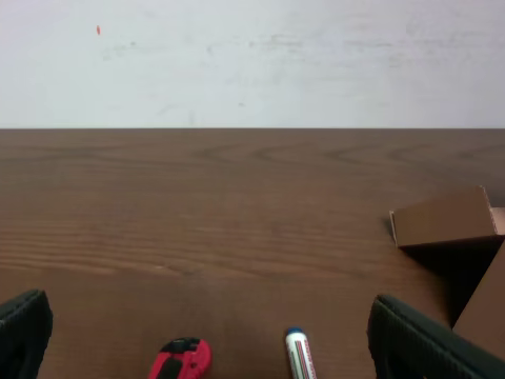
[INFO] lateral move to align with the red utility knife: 1.6 centimetres to the left
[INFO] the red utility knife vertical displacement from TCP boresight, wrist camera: 14.2 centimetres down
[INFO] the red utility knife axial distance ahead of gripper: 9.5 centimetres
